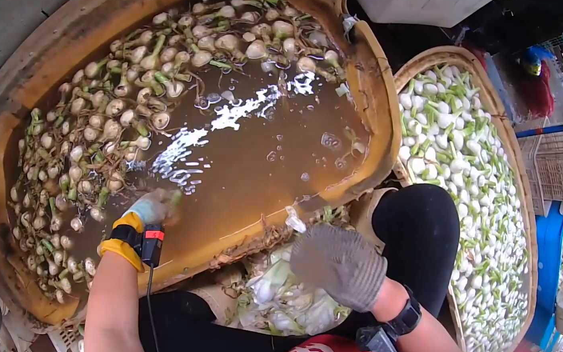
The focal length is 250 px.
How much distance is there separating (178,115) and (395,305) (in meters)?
0.557

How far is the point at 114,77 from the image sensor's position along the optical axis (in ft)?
1.681

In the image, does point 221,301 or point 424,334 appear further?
point 221,301

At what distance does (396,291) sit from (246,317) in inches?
20.19

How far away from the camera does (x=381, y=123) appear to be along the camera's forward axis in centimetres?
52.6

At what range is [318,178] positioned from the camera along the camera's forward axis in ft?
1.802

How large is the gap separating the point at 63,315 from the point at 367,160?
93.7 cm

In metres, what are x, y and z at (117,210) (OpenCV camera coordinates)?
(-0.392, 0.073, 0.496)

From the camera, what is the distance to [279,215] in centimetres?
52.0

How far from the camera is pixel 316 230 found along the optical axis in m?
0.282

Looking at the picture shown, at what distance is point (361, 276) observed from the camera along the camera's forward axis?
0.235 m

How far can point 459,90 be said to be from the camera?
1.988 feet

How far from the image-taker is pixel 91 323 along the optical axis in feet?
0.632

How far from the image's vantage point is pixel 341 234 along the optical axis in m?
0.269

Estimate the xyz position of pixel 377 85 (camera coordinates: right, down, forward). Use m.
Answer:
(0.217, -0.209, 0.502)

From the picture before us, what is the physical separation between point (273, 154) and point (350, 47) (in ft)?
1.085

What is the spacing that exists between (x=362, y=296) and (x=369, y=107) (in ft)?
1.412

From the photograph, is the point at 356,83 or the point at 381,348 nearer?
the point at 381,348

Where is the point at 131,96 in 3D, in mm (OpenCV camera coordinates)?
(-370, -217, 523)

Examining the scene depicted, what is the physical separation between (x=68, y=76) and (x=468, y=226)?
130.8cm
